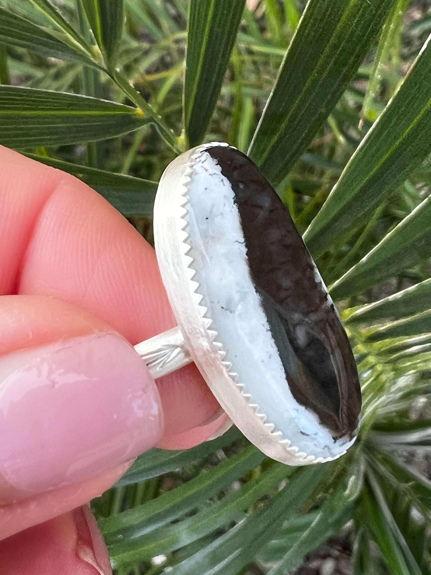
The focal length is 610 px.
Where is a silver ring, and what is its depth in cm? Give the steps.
Position in the image: (204, 326)
Edges: (162, 175), (296, 464)
Apparent size = √((296 − 162)² + (464 − 175)²) = 319 px
True size ≈ 2.8 cm
Depth = focal length × true size ÷ apparent size = 610 × 2.8 ÷ 319 = 5.4 cm
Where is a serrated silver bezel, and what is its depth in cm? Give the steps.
Position in the image: (200, 317)
Edges: (161, 179), (271, 457)
Apparent size = √((271 − 161)² + (457 − 179)²) = 299 px
True size ≈ 2.6 cm
Depth = focal length × true size ÷ apparent size = 610 × 2.6 ÷ 299 = 5.3 cm
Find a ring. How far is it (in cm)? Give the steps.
Position in the image: (252, 308)
Edges: (183, 154), (319, 462)
Apparent size = √((319 − 183)² + (462 − 154)²) = 337 px
True size ≈ 3.0 cm
Depth = focal length × true size ÷ apparent size = 610 × 3.0 ÷ 337 = 5.4 cm
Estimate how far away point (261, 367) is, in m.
0.05
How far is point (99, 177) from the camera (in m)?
0.08
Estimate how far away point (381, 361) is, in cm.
7.8
